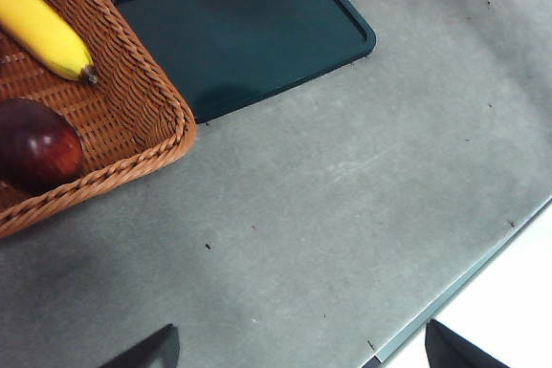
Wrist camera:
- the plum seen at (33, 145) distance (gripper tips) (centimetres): 25
